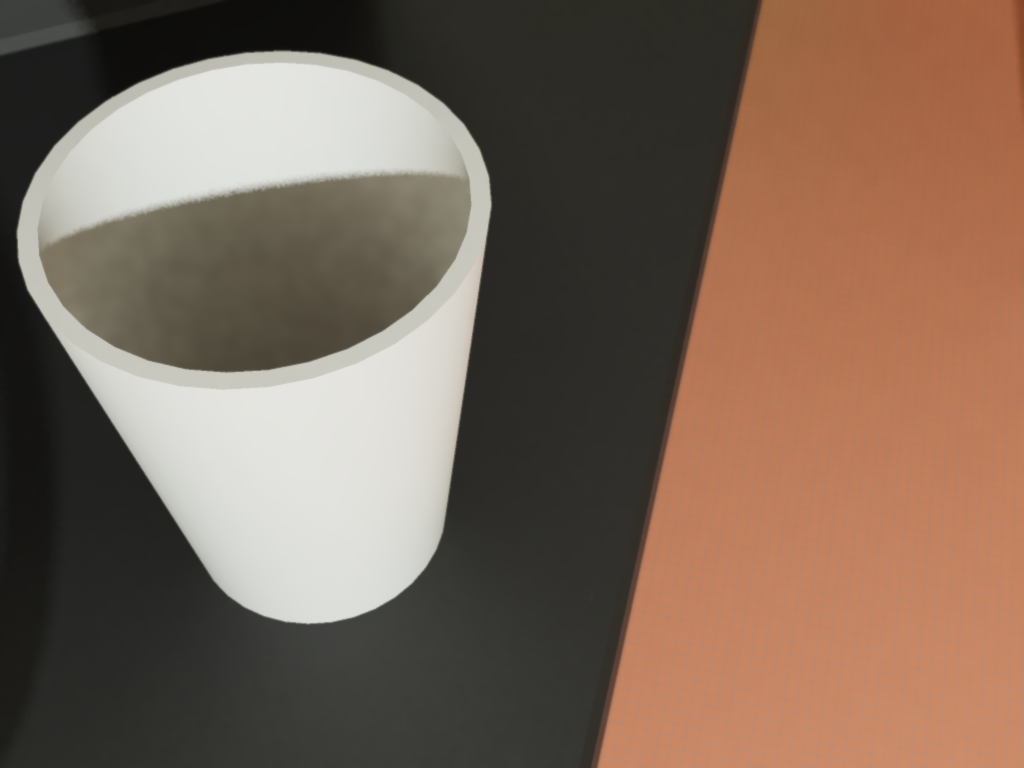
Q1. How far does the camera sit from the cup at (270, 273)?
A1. 0.271 metres

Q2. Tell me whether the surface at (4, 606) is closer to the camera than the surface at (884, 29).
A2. yep

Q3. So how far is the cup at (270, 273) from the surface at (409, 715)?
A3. 0.087 metres

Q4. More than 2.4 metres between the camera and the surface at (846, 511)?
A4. nope

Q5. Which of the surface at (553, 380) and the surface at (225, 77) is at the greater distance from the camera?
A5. the surface at (553, 380)

